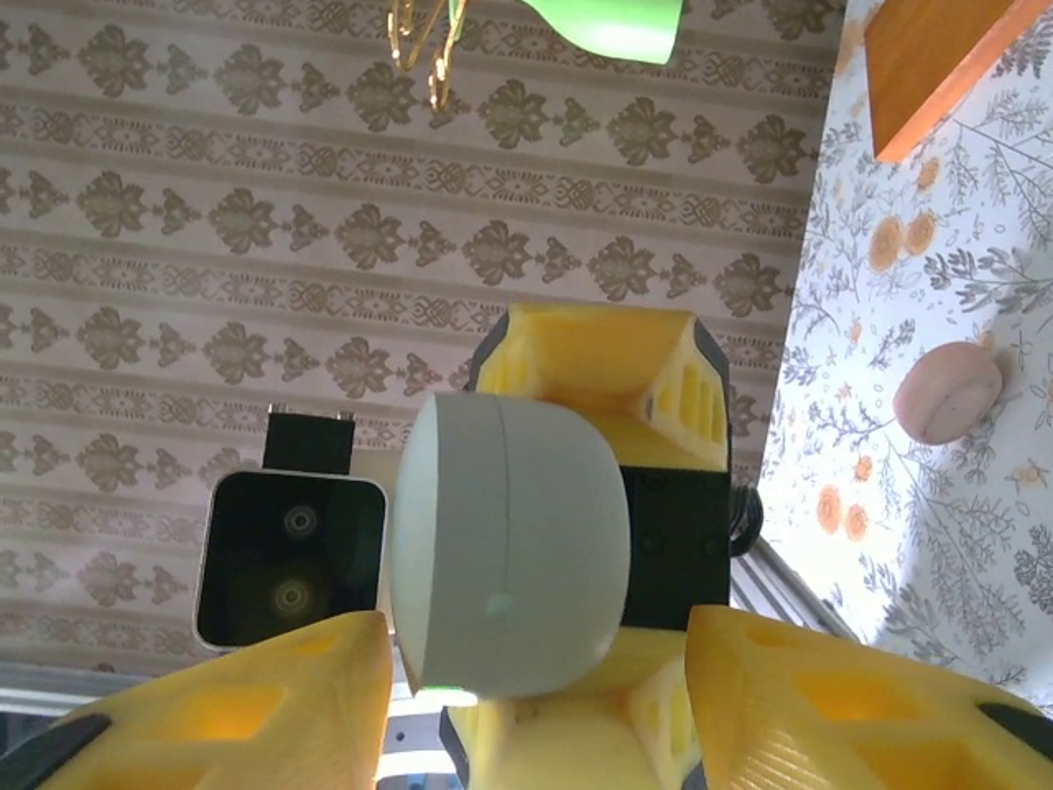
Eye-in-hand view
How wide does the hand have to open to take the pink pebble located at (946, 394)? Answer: 5.8 centimeters
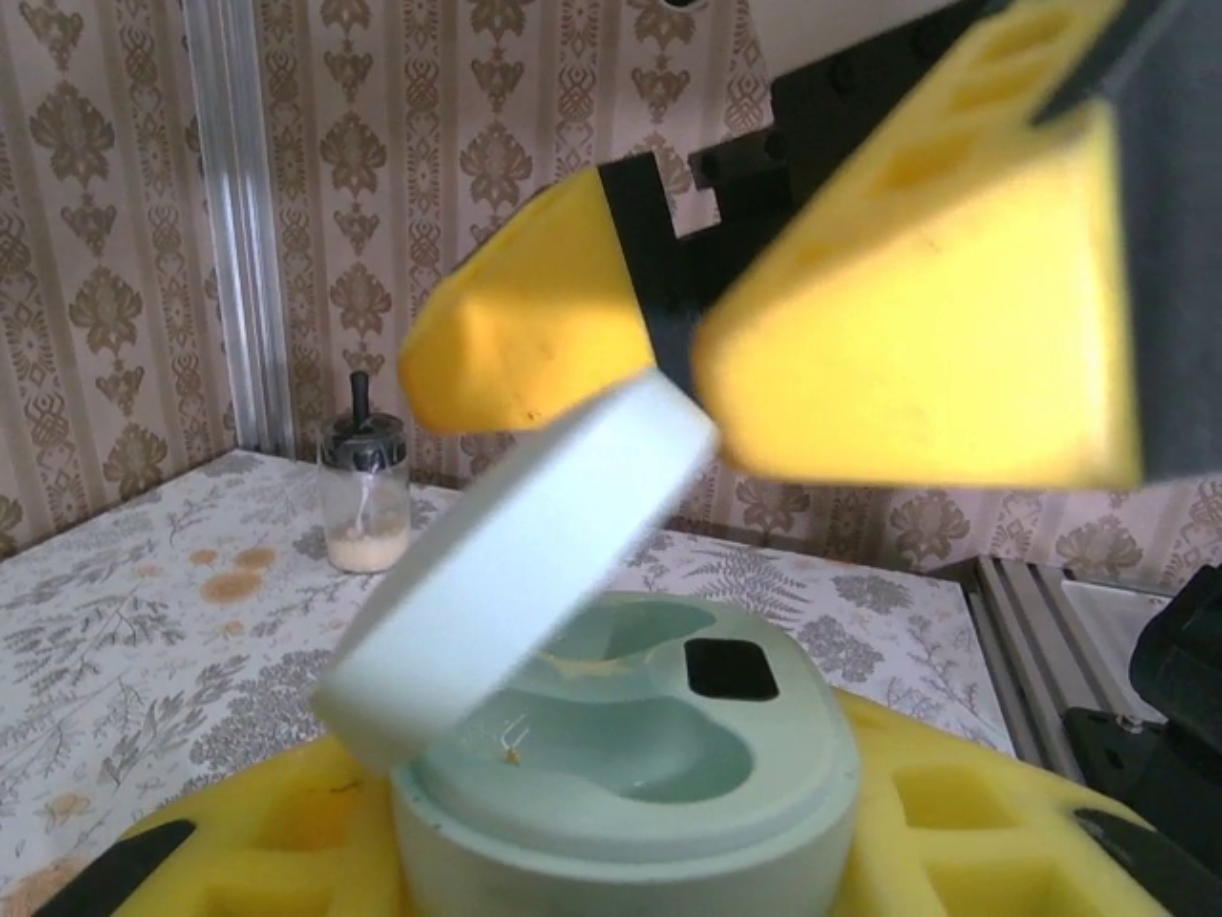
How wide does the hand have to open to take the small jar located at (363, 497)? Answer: 6.1 centimeters
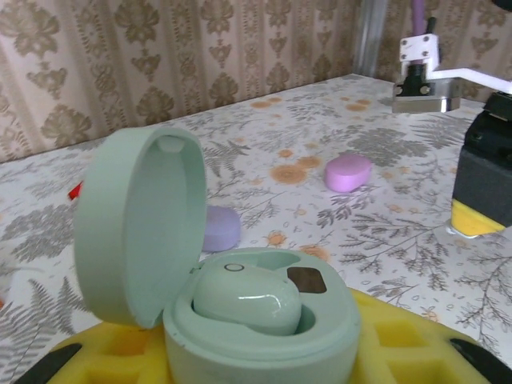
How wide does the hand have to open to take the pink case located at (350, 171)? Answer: 5.3 centimeters
